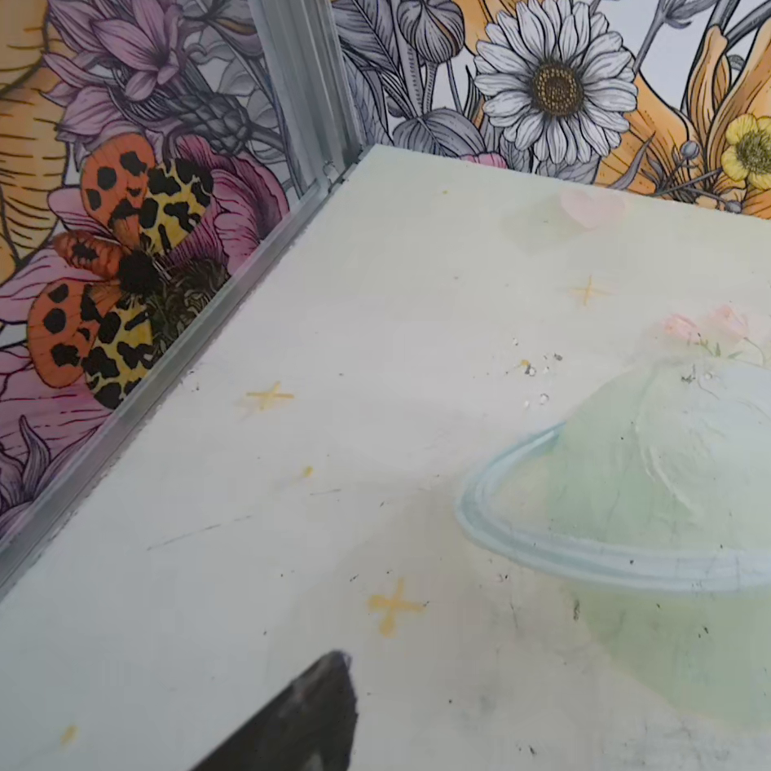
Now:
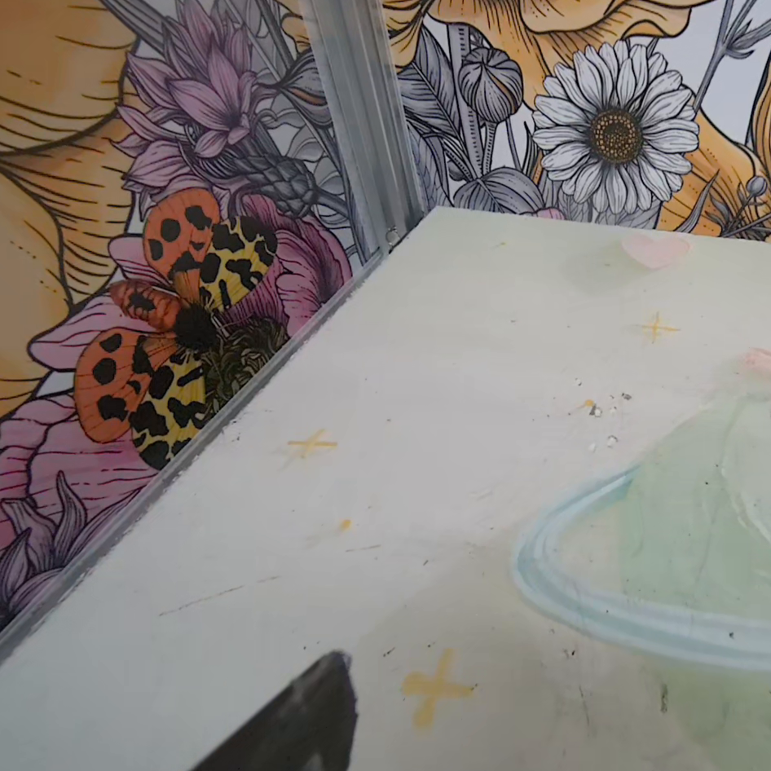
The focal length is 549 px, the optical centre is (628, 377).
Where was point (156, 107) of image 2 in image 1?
[82, 52]
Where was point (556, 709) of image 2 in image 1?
[492, 619]
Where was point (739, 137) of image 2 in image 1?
[675, 102]
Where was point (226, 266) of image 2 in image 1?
[164, 210]
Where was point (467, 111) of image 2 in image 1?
[406, 48]
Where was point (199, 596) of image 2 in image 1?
[181, 533]
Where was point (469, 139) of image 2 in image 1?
[408, 77]
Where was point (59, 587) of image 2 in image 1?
[35, 520]
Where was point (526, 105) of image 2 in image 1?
[468, 49]
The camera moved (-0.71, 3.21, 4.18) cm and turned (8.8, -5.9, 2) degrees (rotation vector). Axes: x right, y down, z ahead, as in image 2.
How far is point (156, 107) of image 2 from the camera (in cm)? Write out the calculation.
In image 1: (82, 52)
Lens distortion: small, but non-square pixels can throw off triangulation
Depth ≈ 28.6 cm
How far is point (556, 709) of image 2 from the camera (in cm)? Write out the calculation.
In image 1: (492, 619)
Lens distortion: small, but non-square pixels can throw off triangulation
Depth ≈ 18.8 cm
